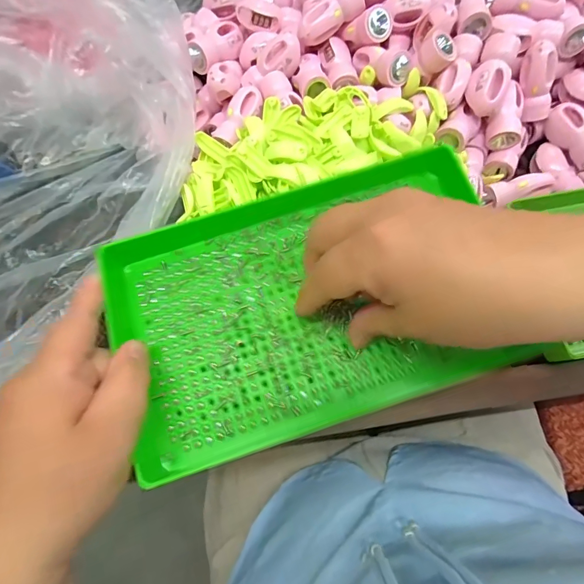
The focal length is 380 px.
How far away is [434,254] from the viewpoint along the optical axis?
0.510 feet

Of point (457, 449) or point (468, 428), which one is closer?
point (457, 449)

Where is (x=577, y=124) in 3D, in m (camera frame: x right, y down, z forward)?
(0.274, -0.161, 0.366)

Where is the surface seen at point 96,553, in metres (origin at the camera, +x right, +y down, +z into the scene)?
(-0.423, 0.564, 0.822)

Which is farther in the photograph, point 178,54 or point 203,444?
point 178,54

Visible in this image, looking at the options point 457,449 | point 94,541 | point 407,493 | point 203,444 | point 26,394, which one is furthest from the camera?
point 94,541

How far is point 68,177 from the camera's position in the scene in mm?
385

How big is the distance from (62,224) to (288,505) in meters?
0.345

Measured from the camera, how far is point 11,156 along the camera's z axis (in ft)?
1.229

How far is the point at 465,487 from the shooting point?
0.316 metres

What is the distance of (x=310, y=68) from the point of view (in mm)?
377

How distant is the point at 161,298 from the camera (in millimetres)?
261

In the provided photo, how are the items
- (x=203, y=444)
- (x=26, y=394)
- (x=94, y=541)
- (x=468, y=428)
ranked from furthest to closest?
(x=94, y=541) → (x=468, y=428) → (x=203, y=444) → (x=26, y=394)

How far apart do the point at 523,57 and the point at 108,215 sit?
0.415 m

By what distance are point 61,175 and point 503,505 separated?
0.498 m

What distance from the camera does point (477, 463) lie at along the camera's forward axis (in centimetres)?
35.9

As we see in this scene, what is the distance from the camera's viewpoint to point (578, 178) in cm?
37.4

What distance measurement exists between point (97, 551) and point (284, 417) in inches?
34.21

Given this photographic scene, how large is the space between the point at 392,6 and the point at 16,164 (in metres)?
0.399

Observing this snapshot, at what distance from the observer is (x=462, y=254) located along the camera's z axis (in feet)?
0.503

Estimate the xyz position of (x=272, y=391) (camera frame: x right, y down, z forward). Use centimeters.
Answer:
(-1.2, 6.3, 23.9)

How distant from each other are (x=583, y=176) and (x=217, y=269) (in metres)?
0.372

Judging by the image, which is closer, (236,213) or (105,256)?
(105,256)
